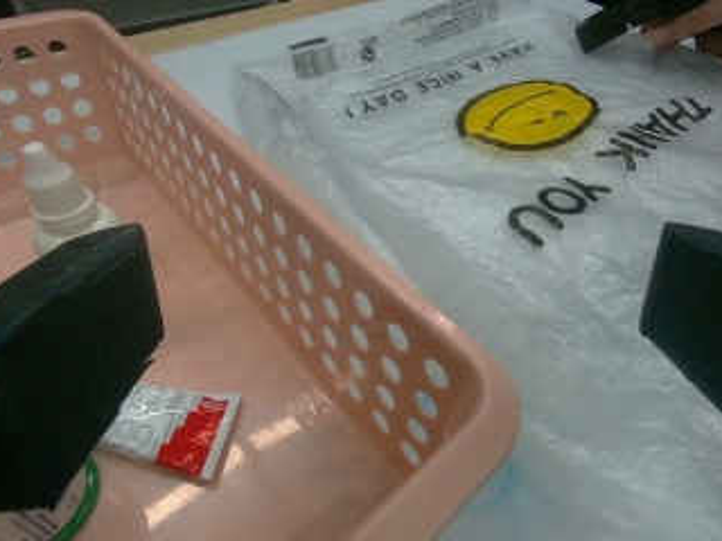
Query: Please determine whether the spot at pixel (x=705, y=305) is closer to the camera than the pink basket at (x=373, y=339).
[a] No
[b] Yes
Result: [b] Yes
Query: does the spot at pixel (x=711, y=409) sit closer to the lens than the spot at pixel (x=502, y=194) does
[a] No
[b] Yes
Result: [b] Yes
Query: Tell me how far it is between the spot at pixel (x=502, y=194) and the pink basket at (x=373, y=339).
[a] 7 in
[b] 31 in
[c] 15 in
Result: [a] 7 in
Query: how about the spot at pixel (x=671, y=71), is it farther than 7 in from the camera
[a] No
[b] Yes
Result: [b] Yes
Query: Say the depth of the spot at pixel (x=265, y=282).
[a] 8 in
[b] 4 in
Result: [a] 8 in
